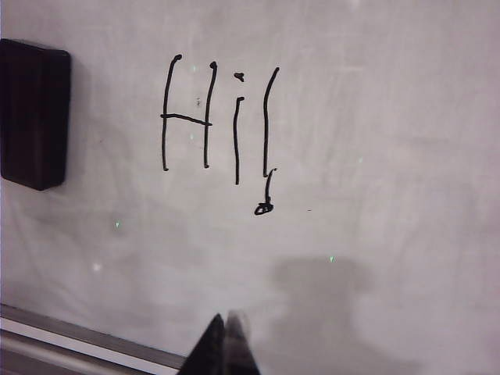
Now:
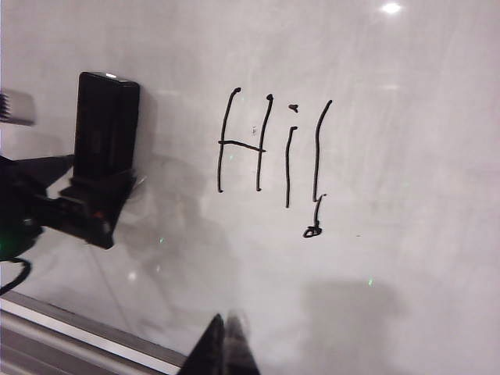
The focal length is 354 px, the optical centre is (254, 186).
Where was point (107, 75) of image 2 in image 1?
[31, 42]
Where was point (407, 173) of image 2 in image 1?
[356, 144]
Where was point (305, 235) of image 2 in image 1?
[256, 212]
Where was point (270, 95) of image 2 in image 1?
[214, 63]
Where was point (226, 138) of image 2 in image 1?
[168, 111]
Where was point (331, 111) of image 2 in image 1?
[278, 79]
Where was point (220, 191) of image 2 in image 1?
[165, 169]
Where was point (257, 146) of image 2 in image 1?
[202, 119]
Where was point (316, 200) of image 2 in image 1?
[267, 175]
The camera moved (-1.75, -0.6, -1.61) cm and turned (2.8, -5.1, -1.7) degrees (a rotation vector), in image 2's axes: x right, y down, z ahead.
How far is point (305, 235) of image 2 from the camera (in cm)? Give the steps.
Same point in image 1: (256, 212)
Lens distortion: small
Corrected for the turn = (256, 212) rotated by (-2.8, 5.1, 1.7) degrees = (287, 230)
Shift in x = 287 − 305 = -18 px
Pixels from centre = 287 − 254 = 33 px
Depth = (focal length × move right − pixels from centre × move ahead) ÷ shift = (354 × (-1.75) − 33 × (-1.61)) ÷ (-18) = (-619.5 − (-53.13)) ÷ (-18) = -566.37 ÷ (-18) = 31.5 cm
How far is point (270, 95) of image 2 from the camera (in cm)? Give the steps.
Same point in image 1: (214, 63)
Lens distortion: small
Corrected for the turn = (214, 63) rotated by (-2.8, 5.1, 1.7) degrees = (249, 82)
Shift in x = 249 − 270 = -21 px
Pixels from centre = 249 − 254 = -5 px
Depth = (focal length × move right − pixels from centre × move ahead) ÷ shift = (354 × (-1.75) − (-5) × (-1.61)) ÷ (-21) = (-619.5 − 8.05) ÷ (-21) = -627.55 ÷ (-21) = 29.9 cm
